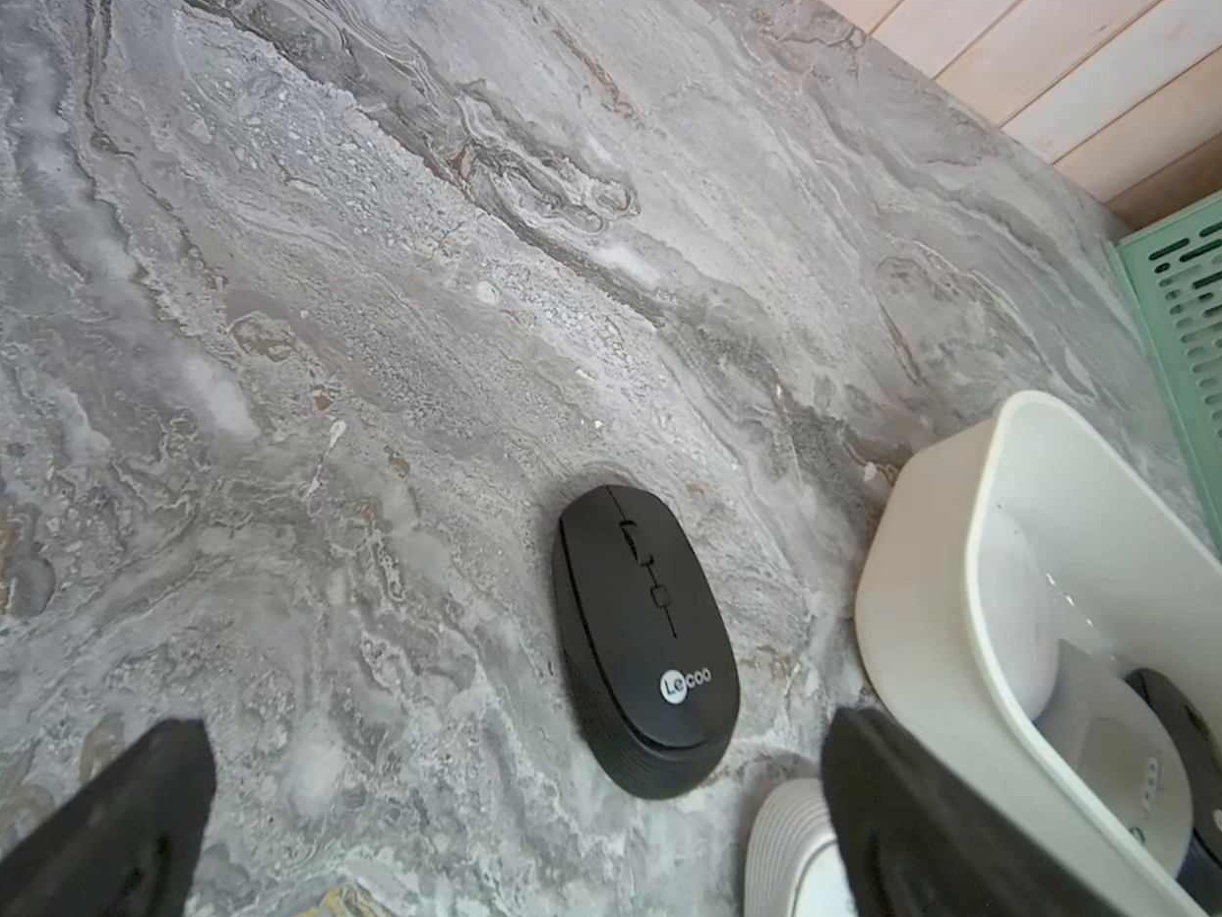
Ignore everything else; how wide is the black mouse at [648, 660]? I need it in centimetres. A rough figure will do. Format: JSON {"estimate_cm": 6}
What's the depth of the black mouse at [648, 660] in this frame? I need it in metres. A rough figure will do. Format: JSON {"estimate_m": 0.21}
